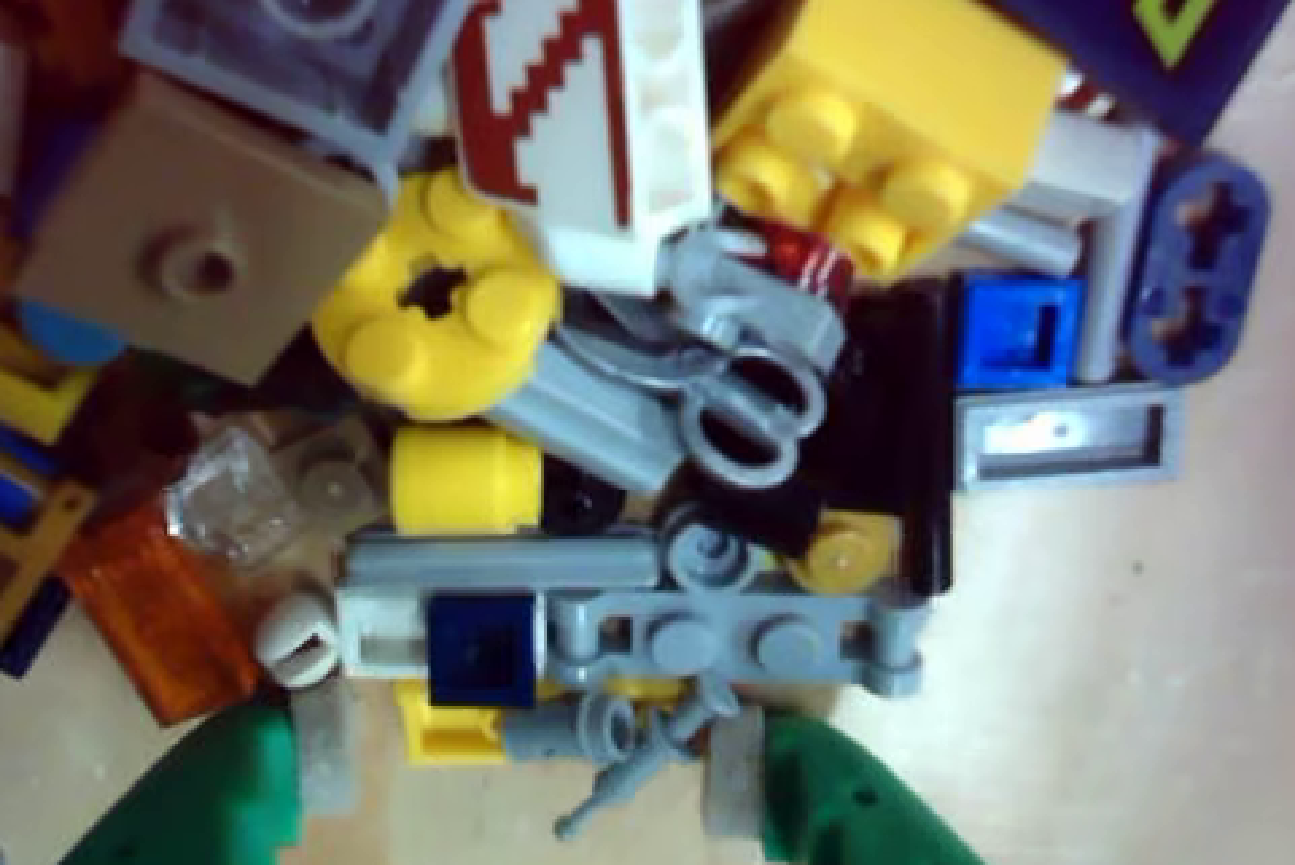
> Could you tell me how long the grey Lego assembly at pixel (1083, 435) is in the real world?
0.02 m
